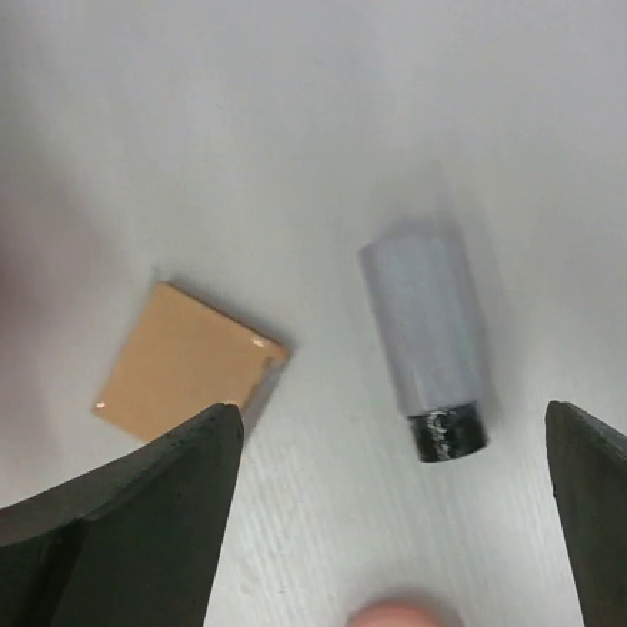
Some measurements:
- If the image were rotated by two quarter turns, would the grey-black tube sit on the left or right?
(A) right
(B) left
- B
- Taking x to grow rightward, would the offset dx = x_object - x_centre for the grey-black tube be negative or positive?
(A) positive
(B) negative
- A
